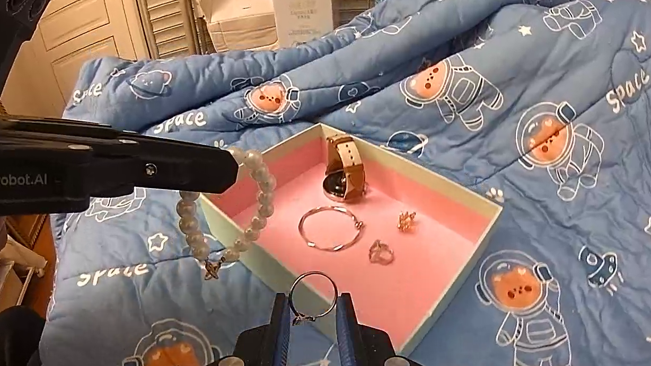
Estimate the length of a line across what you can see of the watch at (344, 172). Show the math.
Physical size: about 6.2 cm
Edge pixels: (344, 135), (344, 202)
Size in the image = 202 - 135 = 67 px
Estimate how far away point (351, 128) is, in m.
0.387
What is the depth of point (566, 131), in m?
0.244
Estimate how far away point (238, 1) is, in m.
1.083
